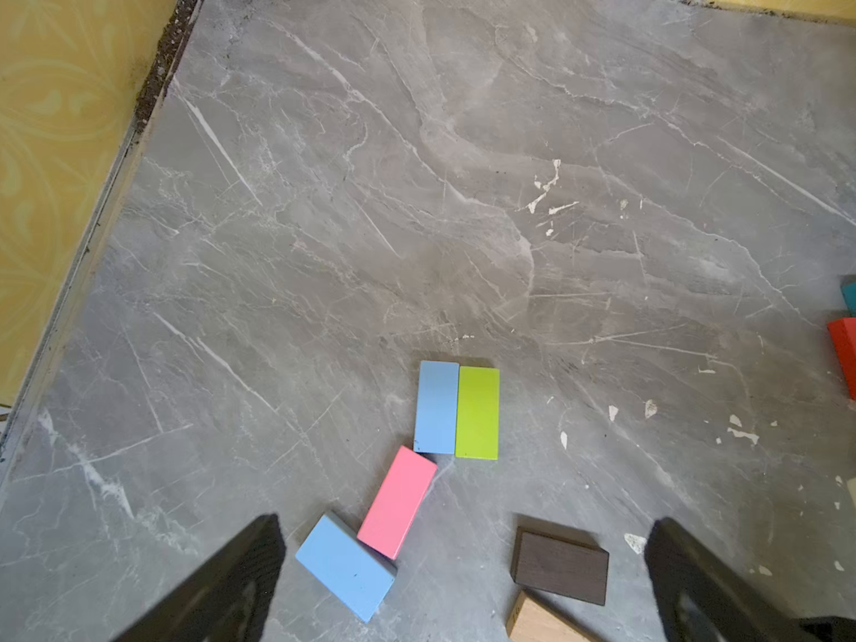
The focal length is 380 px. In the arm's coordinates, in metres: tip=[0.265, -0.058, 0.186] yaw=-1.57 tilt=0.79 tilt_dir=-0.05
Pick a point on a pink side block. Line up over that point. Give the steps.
Pink side block: at (385, 528)
Where the gripper would land: (443, 487)
Error right in the picture ≈ -0.037 m
Error up in the picture ≈ -0.022 m
Picture right, in the arm's axes = (cos(yaw), sin(yaw)) = (cos(-1.57), sin(-1.57)) = (0.001, -1.000)
Picture up, in the arm's axes = (-sin(yaw), cos(yaw)) = (1.000, 0.001)
Move = error right * picture right + error up * picture up = -0.037 * (0.001, -1.000) + (-0.022) * (1.000, 0.001) = (-0.022, 0.037) m
New position = tip + move = (0.265, -0.058) + (-0.022, 0.037) = (0.243, -0.021) m
Length of the move = sqrt((-0.022)^2 + 0.037^2) = 0.043 m
Lined up to begin with (within 0.02 m)? 0.043 >= 0.02, so no
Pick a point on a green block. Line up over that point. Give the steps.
Green block: at (478, 381)
Where the gripper would land: (443, 487)
Error right in the picture ≈ 0.025 m
Error up in the picture ≈ 0.068 m
Picture right, in the arm's axes = (cos(yaw), sin(yaw)) = (cos(-1.57), sin(-1.57)) = (0.001, -1.000)
Picture up, in the arm's axes = (-sin(yaw), cos(yaw)) = (1.000, 0.001)
Move = error right * picture right + error up * picture up = 0.025 * (0.001, -1.000) + 0.068 * (1.000, 0.001) = (0.068, -0.025) m
New position = tip + move = (0.265, -0.058) + (0.068, -0.025) = (0.333, -0.083) m
Length of the move = sqrt(0.068^2 + (-0.025)^2) = 0.072 m
Lined up to begin with (within 0.02 m)? 0.072 >= 0.02, so no
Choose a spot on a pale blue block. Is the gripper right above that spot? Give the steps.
Pale blue block: at (337, 558)
Where the gripper would land: (443, 487)
Error right in the picture ≈ -0.067 m
Error up in the picture ≈ -0.038 m
Picture right, in the arm's axes = (cos(yaw), sin(yaw)) = (cos(-1.57), sin(-1.57)) = (0.001, -1.000)
Picture up, in the arm's axes = (-sin(yaw), cos(yaw)) = (1.000, 0.001)
Move = error right * picture right + error up * picture up = -0.067 * (0.001, -1.000) + (-0.038) * (1.000, 0.001) = (-0.038, 0.067) m
New position = tip + move = (0.265, -0.058) + (-0.038, 0.067) = (0.227, 0.009) m
Length of the move = sqrt((-0.038)^2 + 0.067^2) = 0.077 m
Lined up (within 0.02 m)? 0.077 >= 0.02, so no
